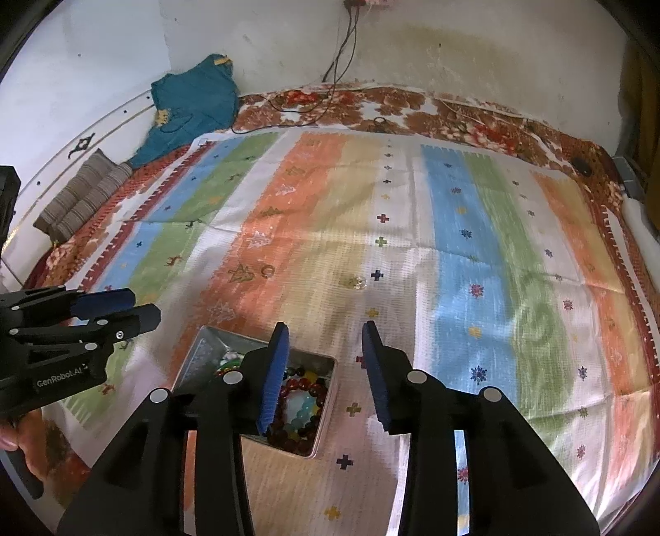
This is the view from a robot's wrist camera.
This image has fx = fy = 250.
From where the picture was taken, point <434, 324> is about 28.5 cm away.
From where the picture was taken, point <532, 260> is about 32.9 cm away.
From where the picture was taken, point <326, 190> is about 45.8 cm away.
